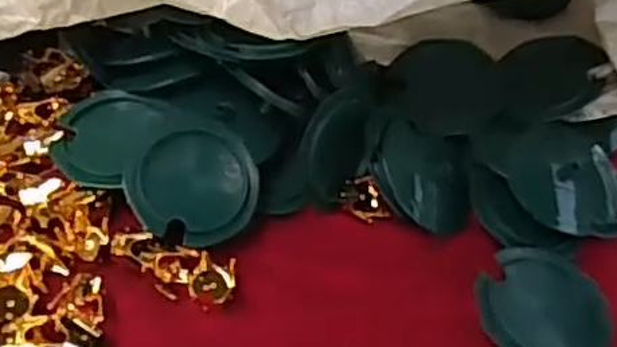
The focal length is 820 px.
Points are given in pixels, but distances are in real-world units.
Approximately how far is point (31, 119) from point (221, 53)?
0.133m

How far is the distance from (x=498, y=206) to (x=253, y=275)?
0.156 m

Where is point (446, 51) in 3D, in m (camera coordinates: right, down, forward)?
(0.096, -0.084, 0.573)

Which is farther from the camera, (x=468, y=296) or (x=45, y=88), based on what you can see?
(x=45, y=88)

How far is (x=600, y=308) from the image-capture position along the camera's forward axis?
459 mm

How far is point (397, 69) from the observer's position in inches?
22.38

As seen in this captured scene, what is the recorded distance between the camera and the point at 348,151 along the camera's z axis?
50.5cm

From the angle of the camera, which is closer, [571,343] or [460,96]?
[571,343]

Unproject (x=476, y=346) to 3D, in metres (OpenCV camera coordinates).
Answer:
(0.090, 0.092, 0.438)

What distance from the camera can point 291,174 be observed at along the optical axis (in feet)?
1.617

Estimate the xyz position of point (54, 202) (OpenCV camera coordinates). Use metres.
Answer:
(-0.146, 0.017, 0.463)

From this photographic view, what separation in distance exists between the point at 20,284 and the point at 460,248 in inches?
9.78

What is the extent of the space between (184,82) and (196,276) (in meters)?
0.126

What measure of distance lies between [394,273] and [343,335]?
0.048m

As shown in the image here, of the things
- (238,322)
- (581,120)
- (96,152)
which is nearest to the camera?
(238,322)

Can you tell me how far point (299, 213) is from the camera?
49.5 cm

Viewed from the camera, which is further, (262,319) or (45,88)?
(45,88)

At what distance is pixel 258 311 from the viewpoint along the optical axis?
440 millimetres

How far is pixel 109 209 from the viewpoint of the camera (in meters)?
0.466

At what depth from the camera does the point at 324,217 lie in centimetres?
49.5

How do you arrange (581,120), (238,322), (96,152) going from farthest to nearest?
(581,120), (96,152), (238,322)

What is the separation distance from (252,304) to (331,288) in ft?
0.146

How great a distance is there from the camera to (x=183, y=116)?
1.628 feet
